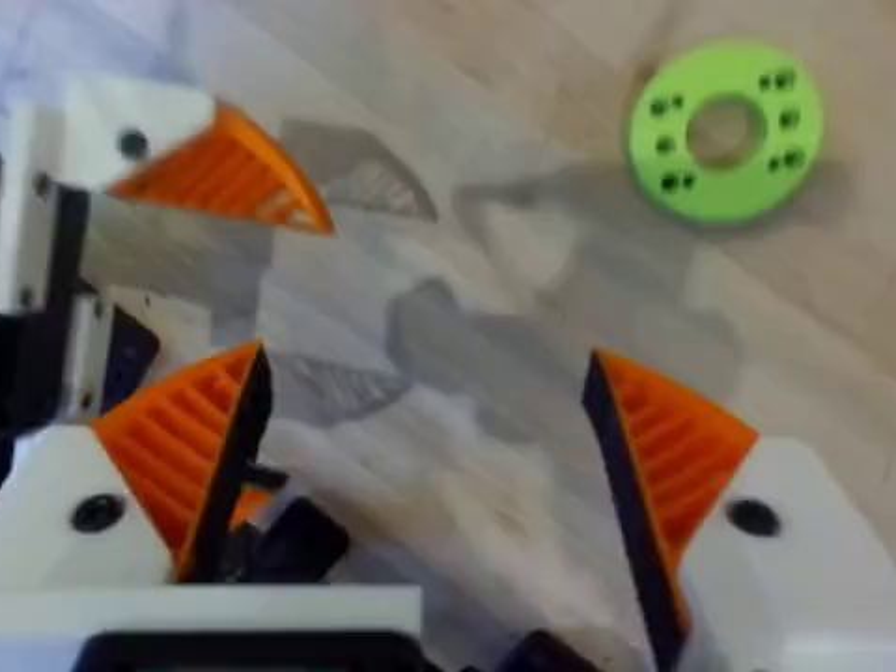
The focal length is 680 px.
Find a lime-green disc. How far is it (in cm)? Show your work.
Pixel: (734, 71)
Edge pixels: (687, 55), (764, 210)
Apparent span = √((764 - 687)² + (210 - 55)²) = 173 px
True span ≈ 8.6 cm
Distance from the camera = focal length · true span / apparent span = 680 · 8.6 / 173 = 33.8 cm
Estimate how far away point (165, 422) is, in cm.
15.3
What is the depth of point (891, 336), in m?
0.359
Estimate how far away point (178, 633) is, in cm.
9.7
